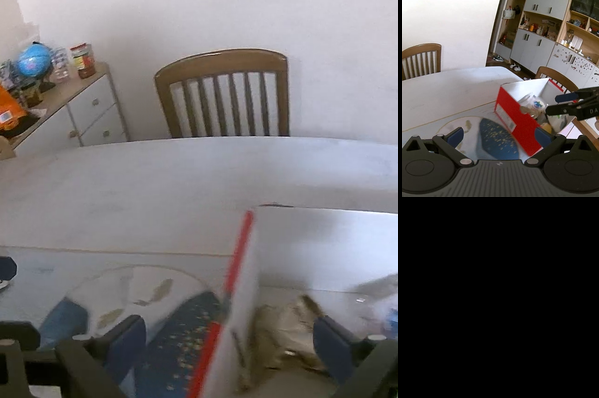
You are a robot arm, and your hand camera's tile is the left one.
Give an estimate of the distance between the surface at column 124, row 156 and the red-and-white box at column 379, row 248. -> approximately 52.7 cm
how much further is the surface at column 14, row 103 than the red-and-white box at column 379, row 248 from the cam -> approximately 54.9 cm
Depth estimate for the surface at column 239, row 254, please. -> approximately 27.4 cm
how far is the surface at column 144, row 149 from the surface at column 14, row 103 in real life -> approximately 45.7 cm
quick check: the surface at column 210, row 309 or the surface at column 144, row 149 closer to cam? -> the surface at column 210, row 309
